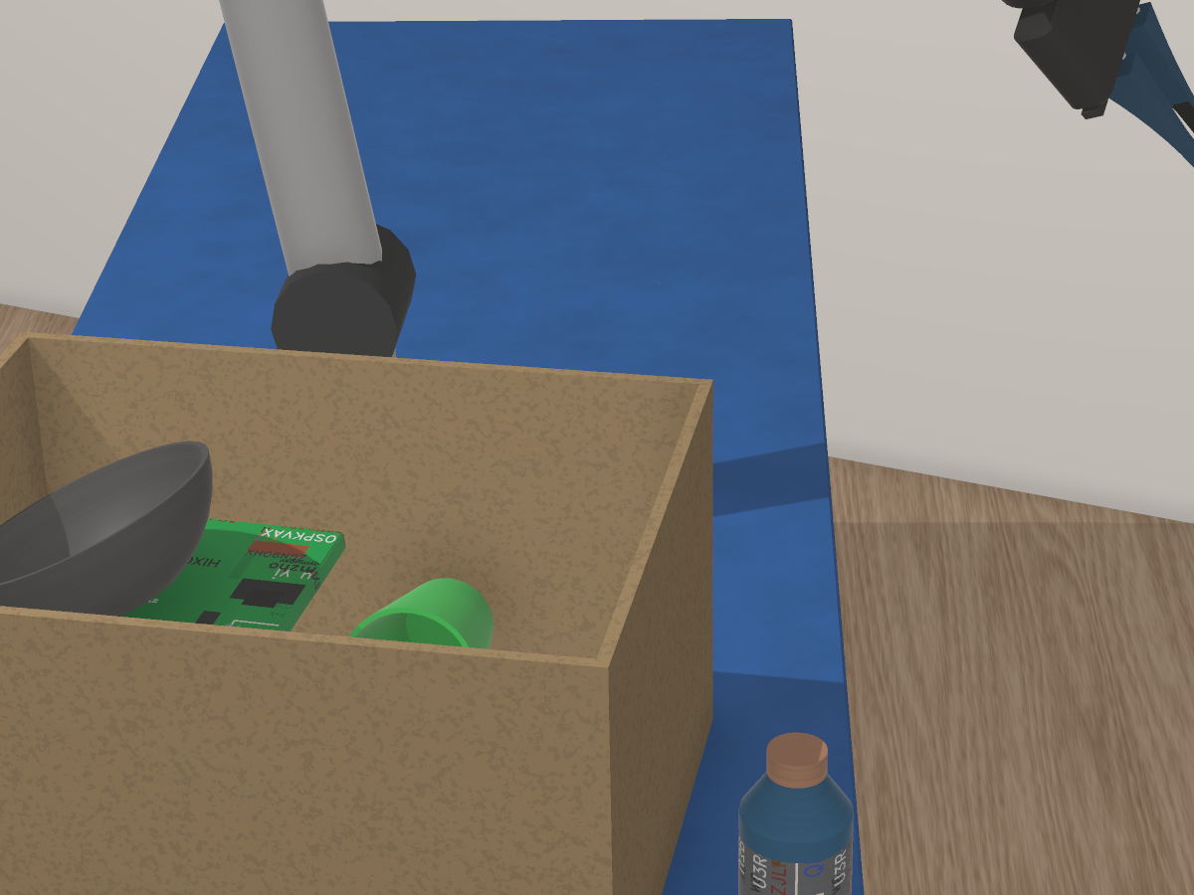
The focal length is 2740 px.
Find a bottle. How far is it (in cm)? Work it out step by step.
Position in the image: (795, 824)
Endpoints: (739, 813), (853, 813)
Span in the image = 853 - 739 = 114 px
True span ~ 5.6 cm
Depth = focal length * true span / span in the image = 2740 * 5.6 / 114 = 134.6 cm
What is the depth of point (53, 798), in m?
1.331
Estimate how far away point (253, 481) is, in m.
1.575
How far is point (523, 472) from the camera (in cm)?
153.7
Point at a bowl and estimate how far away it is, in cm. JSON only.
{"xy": [96, 515], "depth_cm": 151.5}
